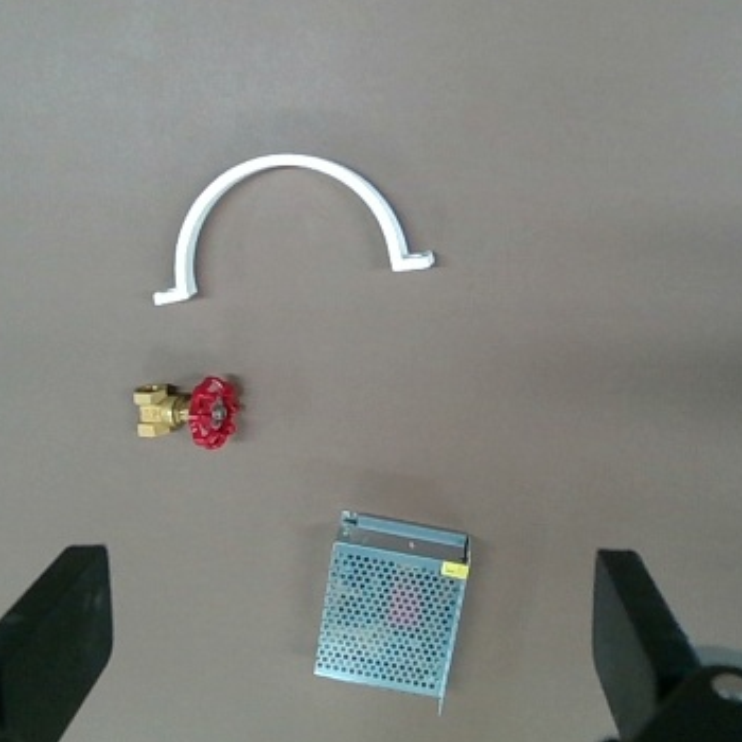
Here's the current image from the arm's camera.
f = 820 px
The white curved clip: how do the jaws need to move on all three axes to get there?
right: 1.0cm, up: 4.1cm, forward: 40.6cm
